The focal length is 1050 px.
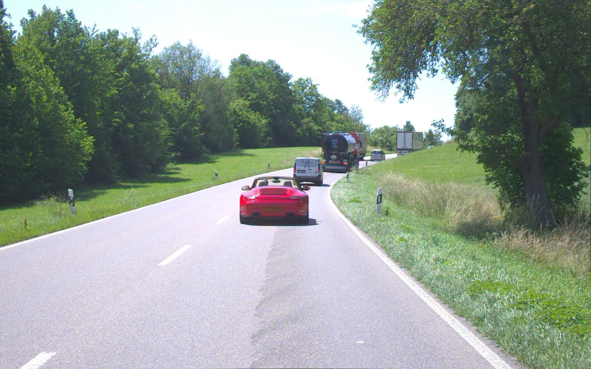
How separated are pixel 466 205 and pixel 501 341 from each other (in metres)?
29.0

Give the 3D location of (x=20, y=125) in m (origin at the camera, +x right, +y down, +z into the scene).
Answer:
(-19.88, -4.02, 76.77)

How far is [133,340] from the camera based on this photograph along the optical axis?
30.7 feet

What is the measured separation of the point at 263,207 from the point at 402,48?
23.4 feet

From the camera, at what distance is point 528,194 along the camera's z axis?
29551 mm

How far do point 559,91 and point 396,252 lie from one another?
10113 mm

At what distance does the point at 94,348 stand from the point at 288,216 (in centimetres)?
1777

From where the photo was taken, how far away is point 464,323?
1034 centimetres

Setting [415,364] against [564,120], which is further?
[564,120]

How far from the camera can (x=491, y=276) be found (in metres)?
12.7

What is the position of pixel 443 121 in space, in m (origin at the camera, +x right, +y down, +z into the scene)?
(4.15, -1.65, 29.32)

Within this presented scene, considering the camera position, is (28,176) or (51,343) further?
(28,176)

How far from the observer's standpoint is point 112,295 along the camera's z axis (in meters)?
12.6

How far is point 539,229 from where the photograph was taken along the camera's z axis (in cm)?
2489

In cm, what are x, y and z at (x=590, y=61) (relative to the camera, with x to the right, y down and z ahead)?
(718, -287, 2552)

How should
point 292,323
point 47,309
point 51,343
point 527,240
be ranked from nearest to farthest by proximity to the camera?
point 51,343 → point 292,323 → point 47,309 → point 527,240

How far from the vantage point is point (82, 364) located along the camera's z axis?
8229 millimetres

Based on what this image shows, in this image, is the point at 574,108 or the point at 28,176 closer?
the point at 574,108

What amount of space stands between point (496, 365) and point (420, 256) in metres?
8.01

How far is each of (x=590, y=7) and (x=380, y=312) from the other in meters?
16.8

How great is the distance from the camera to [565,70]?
28.8 m

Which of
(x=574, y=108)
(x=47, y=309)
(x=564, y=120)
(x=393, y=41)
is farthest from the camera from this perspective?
(x=393, y=41)

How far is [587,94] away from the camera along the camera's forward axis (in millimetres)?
28070
